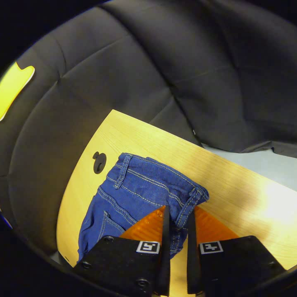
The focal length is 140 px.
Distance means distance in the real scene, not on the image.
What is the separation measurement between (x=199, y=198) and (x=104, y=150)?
27.4 centimetres

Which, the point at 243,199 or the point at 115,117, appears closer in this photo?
the point at 243,199

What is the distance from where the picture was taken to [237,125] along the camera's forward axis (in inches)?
18.39

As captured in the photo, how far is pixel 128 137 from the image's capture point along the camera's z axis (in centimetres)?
30.2

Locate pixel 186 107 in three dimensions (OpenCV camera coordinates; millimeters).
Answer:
(158, -205, 527)

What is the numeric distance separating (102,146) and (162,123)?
32.6 cm

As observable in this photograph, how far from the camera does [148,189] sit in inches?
6.44

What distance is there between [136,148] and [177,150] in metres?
0.092

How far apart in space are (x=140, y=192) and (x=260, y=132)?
0.586 m

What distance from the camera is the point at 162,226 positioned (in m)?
0.087

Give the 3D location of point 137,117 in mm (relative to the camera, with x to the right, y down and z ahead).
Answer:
(-46, -137, 503)

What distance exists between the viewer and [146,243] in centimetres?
5.9

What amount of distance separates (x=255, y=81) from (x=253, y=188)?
40.0cm

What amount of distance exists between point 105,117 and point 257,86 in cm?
53.0

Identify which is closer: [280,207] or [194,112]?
[280,207]

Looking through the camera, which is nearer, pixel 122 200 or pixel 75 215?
pixel 122 200

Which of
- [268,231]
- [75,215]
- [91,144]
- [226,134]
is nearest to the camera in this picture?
[268,231]

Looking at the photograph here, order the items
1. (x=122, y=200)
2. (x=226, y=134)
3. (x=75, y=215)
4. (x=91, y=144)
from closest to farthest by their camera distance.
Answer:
1. (x=122, y=200)
2. (x=75, y=215)
3. (x=91, y=144)
4. (x=226, y=134)

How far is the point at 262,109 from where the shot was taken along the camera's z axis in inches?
12.98

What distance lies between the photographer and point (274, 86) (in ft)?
0.719

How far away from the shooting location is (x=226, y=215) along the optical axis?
0.117 metres

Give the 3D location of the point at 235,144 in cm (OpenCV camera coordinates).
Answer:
(44.6, -2.9, 58.0)

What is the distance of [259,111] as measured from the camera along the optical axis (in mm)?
346
